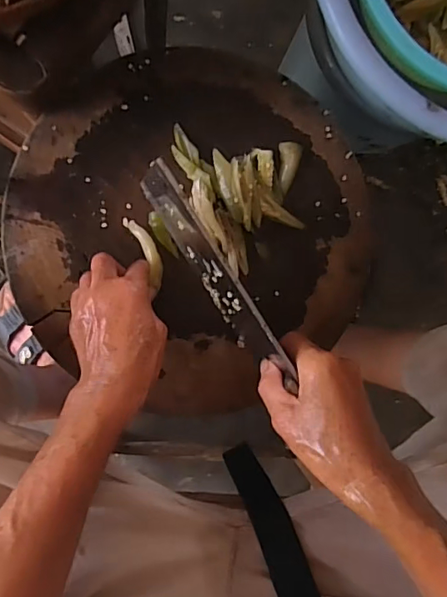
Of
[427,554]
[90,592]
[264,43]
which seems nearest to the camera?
[427,554]

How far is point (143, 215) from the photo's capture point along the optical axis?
0.469 meters

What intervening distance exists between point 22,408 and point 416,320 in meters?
0.628

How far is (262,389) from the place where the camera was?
0.373 m

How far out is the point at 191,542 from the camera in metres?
0.385

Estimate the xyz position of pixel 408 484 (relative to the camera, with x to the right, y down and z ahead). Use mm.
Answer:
(122, 123, 327)

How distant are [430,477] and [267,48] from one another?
0.646 meters

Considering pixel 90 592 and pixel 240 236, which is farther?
pixel 240 236

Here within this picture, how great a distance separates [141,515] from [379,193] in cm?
62.8

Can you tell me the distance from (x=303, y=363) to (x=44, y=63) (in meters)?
0.320

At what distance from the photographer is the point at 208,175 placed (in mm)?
464

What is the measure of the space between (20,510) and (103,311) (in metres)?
0.150

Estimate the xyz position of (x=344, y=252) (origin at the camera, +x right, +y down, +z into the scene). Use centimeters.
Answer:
(12.0, -4.6, 49.4)

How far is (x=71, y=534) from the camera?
0.308 meters

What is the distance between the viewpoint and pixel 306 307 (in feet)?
1.609

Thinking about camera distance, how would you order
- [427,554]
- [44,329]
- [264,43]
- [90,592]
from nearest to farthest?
[427,554]
[90,592]
[44,329]
[264,43]

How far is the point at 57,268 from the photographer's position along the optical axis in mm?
460

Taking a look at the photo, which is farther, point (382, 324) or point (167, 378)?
point (382, 324)

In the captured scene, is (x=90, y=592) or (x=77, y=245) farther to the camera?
(x=77, y=245)

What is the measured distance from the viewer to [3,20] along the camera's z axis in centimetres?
30.6

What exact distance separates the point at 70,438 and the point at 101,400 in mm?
33

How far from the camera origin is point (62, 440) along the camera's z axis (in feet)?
1.075

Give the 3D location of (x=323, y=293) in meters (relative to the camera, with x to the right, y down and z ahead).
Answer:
(0.098, -0.005, 0.491)
